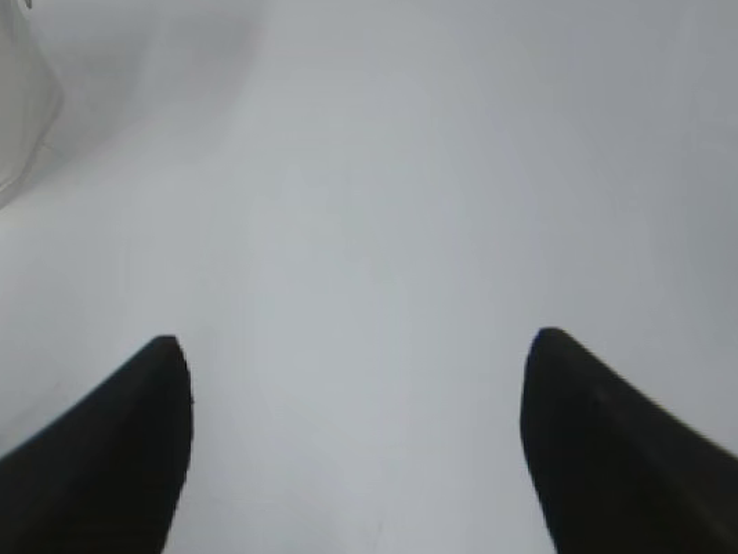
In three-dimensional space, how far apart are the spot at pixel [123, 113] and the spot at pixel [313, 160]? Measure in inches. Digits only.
5.6

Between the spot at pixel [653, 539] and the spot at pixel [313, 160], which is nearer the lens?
spot at pixel [653, 539]

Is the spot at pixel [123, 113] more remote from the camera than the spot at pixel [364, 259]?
Yep.

